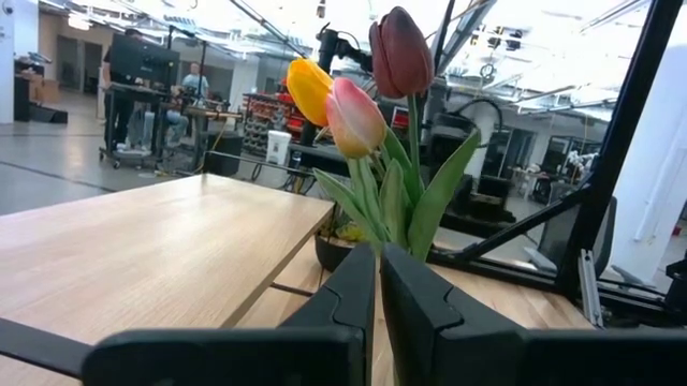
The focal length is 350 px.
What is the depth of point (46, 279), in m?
0.18
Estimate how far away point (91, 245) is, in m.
0.23
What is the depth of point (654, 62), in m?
0.59
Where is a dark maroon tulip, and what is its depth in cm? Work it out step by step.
Location: (402, 57)
Endpoints: (372, 59), (426, 44)
Size in pixels = sqrt((426 - 372)**2 + (59 - 44)**2) = 56 px
Real size ~ 2.9 cm
Distance = focal length * real size / size in pixels = 350 * 2.9 / 56 = 18.1 cm
